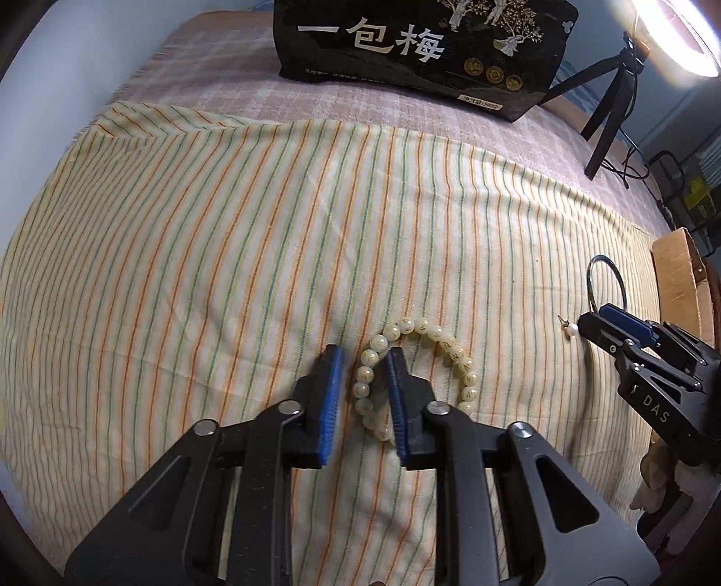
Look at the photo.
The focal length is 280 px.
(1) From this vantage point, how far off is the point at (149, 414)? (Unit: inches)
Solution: 3.5
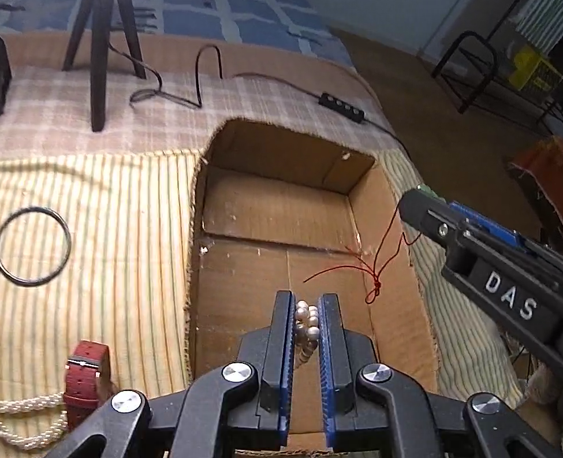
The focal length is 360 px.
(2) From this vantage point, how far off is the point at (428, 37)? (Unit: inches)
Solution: 70.6
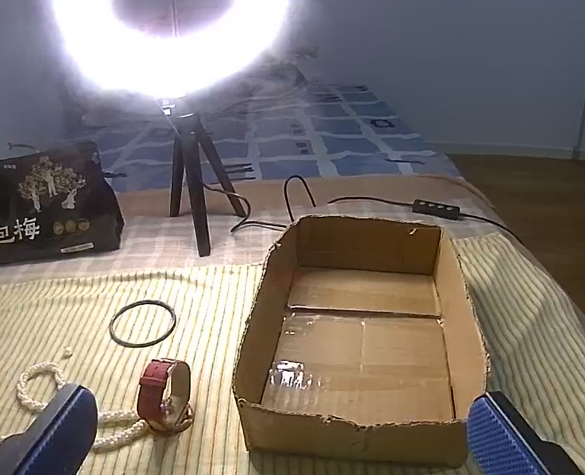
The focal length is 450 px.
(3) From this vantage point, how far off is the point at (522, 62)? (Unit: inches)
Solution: 67.8
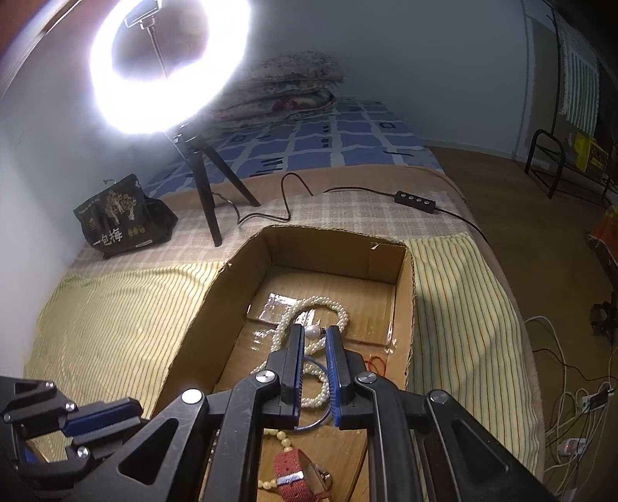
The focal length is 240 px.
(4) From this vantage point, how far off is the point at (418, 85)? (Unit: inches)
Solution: 41.2
